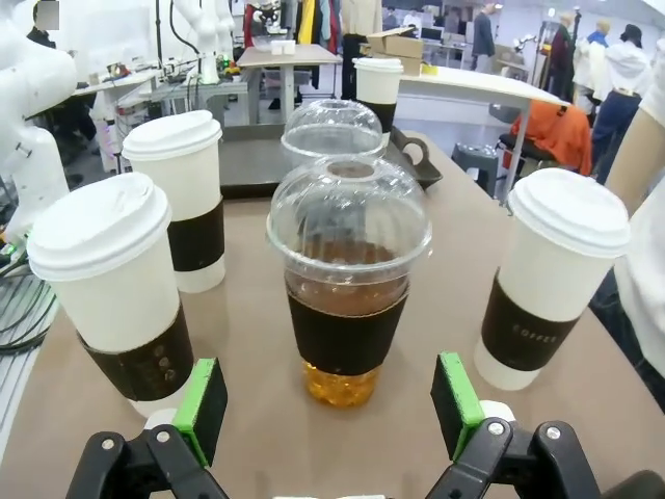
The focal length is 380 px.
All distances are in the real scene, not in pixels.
The straight-line distance between pixel (472, 228) and pixel (112, 291) is 44.4 cm.
The camera sees pixel (145, 450) at a depth of 8.6 cm.
The range from the camera to pixel (440, 251) is 44.1 cm.
The camera depth at pixel (112, 291) is 16.2 cm.
